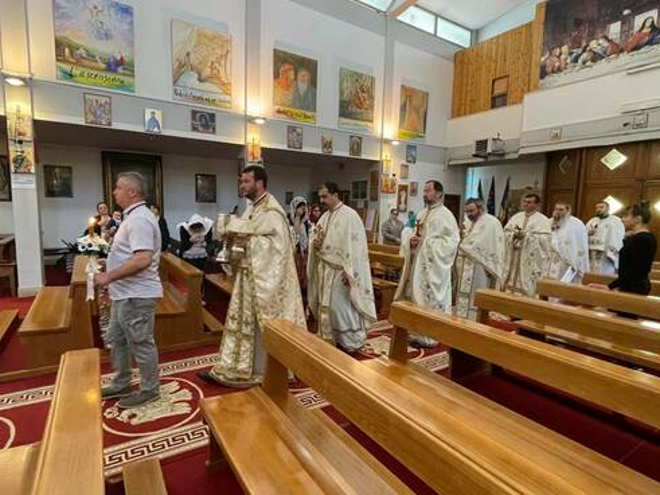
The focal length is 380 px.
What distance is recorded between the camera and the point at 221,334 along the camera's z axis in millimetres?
4289

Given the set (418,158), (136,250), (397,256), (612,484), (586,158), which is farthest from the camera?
(418,158)

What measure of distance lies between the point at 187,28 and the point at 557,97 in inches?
382

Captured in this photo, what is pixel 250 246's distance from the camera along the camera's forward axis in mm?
3115

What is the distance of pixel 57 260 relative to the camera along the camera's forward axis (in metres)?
9.61

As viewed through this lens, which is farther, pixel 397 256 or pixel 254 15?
pixel 254 15

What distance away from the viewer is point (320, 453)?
61.2 inches

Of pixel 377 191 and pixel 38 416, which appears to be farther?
pixel 377 191

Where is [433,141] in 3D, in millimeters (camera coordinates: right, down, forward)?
(3496, -3618, 13438)

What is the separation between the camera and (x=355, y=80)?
11071 millimetres

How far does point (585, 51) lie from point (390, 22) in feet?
17.1

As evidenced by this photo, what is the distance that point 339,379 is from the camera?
1.34m

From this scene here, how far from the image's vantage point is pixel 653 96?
9382 mm

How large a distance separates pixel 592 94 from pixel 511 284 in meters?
6.88

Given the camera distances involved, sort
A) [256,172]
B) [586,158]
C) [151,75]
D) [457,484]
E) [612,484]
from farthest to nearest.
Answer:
[586,158] → [151,75] → [256,172] → [612,484] → [457,484]

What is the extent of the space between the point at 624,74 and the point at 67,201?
46.9ft

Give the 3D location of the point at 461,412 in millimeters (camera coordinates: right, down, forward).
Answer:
(590, 745, 1785)

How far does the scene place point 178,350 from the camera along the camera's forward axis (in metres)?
3.93

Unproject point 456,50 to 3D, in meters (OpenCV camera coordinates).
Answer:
(4.34, -6.85, 13.68)

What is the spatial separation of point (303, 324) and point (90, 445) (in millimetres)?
2331

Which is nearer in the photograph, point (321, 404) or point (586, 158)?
point (321, 404)

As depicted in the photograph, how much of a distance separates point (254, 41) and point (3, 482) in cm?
973

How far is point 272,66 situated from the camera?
9422 millimetres
